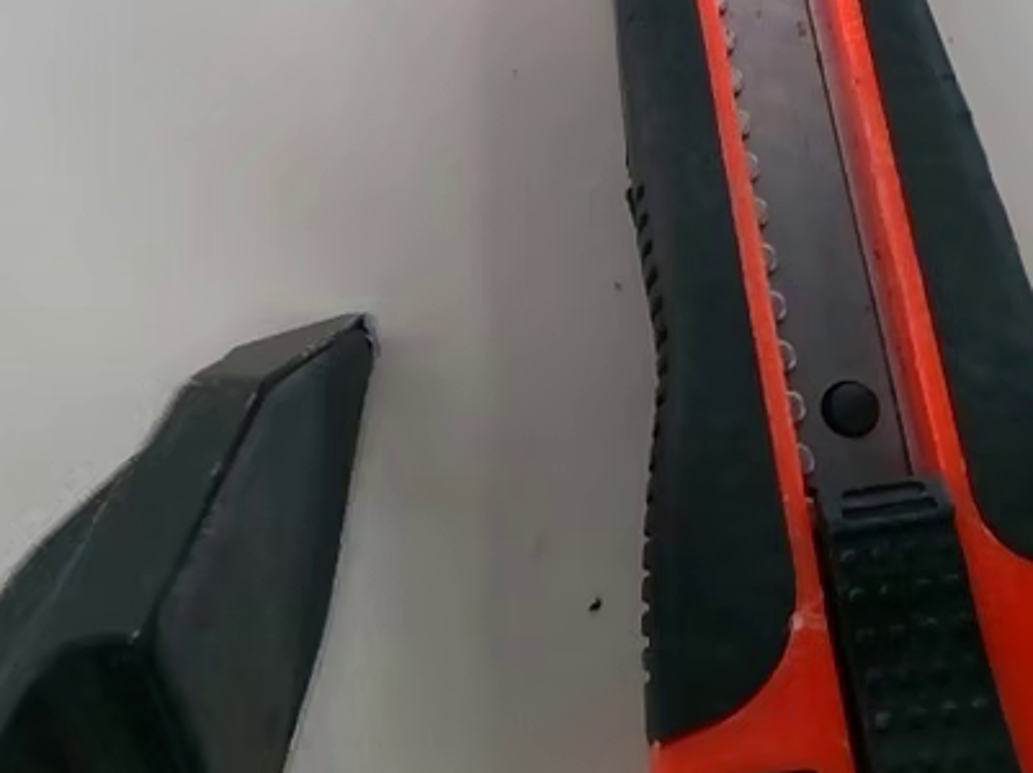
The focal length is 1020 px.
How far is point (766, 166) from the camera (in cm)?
9.5
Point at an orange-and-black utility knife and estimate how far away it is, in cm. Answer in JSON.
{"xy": [877, 681], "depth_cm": 7.4}
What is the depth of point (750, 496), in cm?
7.8
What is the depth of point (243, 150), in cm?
10.5
